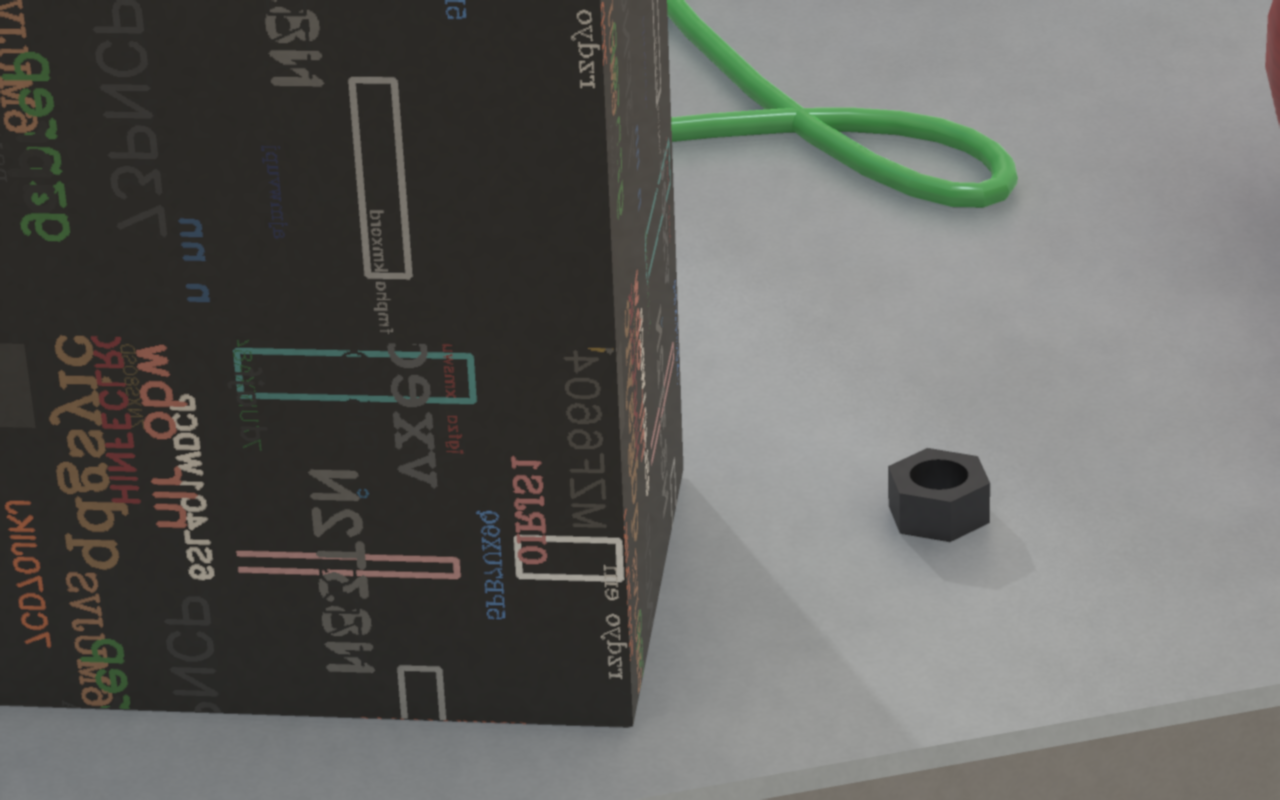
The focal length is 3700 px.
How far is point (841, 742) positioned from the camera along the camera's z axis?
1.542 ft

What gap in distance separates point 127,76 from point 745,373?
0.145 m

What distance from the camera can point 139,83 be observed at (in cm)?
43.5

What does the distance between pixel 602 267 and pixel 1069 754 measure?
0.091m

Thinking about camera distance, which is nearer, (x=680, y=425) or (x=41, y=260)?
(x=41, y=260)

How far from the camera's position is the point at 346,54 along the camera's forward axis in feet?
1.410

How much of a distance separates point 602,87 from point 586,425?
4.6 cm

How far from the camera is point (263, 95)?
17.07 inches

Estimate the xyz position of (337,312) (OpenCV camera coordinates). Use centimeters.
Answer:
(-3.7, -1.1, 44.7)

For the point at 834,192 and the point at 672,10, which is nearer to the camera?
the point at 834,192

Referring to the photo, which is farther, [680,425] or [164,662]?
[680,425]

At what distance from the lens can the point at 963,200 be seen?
1.951 ft

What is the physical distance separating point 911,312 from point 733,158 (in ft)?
0.200

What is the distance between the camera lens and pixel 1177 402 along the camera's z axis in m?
0.541

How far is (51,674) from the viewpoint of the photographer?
479 mm

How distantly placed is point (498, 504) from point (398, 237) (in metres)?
0.038

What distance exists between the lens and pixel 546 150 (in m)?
0.433

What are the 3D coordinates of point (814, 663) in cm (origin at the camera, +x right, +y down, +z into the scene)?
(2.3, 3.5, 48.6)

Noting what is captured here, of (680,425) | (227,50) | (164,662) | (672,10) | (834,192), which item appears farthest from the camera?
(672,10)

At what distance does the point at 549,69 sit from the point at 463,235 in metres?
0.025

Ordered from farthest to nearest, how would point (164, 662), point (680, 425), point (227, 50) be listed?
1. point (680, 425)
2. point (164, 662)
3. point (227, 50)

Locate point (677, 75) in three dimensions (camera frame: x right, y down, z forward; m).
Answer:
(0.007, -0.057, 0.645)

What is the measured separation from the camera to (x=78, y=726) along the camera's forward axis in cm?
47.9
